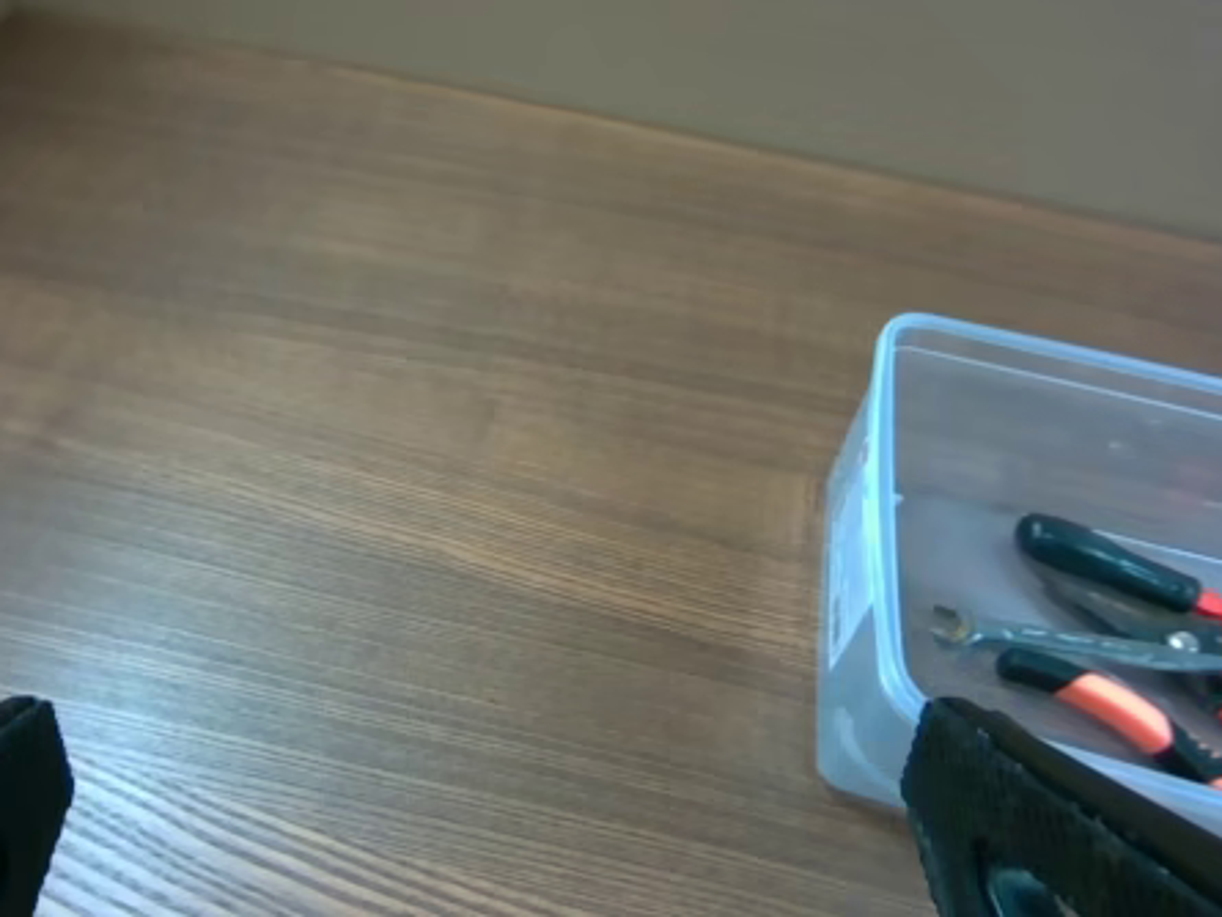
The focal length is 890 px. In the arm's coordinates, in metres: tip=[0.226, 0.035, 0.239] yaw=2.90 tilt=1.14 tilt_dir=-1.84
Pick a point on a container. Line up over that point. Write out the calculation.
Container: pixel (1017, 424)
Going straight down, the gripper lands: below the image
Offset right in the image ≈ 0.244 m
Offset up in the image ≈ 0.216 m
Image right, in the arm's axes = (cos(yaw), sin(yaw)) = (cos(2.90), sin(2.90)) = (-0.971, 0.239)
Image up, in the arm's axes = (-sin(yaw), cos(yaw)) = (-0.239, -0.971)
Move = offset right × image right + offset up × image up = 0.244 × (-0.971, 0.239) + 0.216 × (-0.239, -0.971) = (-0.289, -0.151) m
Goal = tip + move = (0.226, 0.035) + (-0.289, -0.151) = (-0.063, -0.116) m
Distance to move = √((-0.289)² + (-0.151)²) = 0.326 m
Lined up before the move (within 0.02 m)? 0.326 ≥ 0.02, so no
